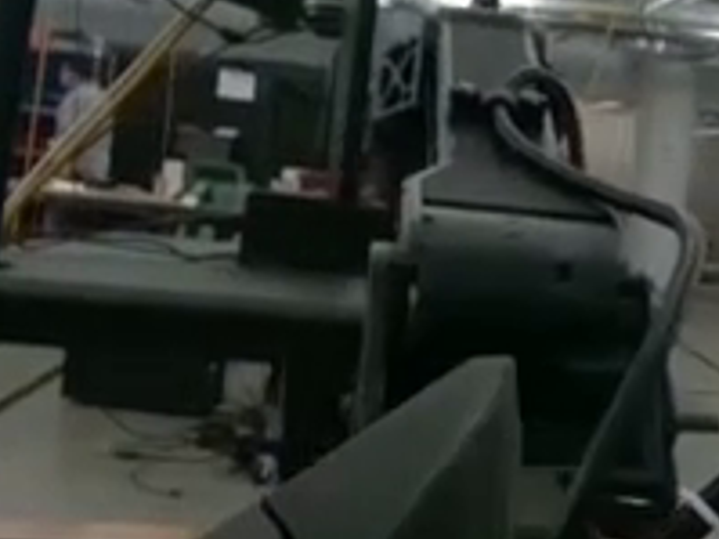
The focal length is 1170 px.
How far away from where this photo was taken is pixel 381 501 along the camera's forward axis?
0.078m

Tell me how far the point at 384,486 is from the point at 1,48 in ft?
3.911

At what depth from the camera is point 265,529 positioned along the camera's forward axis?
74 mm

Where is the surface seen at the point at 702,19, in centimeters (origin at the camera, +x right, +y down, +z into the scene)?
(153.4, -112.4, 504.6)

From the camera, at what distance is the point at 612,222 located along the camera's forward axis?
0.289 meters

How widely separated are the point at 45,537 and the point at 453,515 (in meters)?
0.808

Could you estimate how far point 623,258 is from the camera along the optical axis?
280 mm

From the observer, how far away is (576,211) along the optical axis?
288mm

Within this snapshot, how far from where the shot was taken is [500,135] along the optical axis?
0.966 feet

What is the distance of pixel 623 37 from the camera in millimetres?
5135

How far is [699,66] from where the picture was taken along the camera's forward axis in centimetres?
506.8

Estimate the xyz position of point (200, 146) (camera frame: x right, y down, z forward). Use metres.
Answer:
(-0.474, -0.394, 3.909)

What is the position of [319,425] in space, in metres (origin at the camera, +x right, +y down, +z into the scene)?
(-0.029, 0.140, 1.116)

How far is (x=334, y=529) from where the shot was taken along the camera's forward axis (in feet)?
0.245
